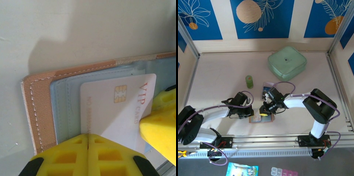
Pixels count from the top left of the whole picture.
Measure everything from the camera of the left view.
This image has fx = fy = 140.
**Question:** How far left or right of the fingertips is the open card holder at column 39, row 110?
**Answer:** Left 1.0in.

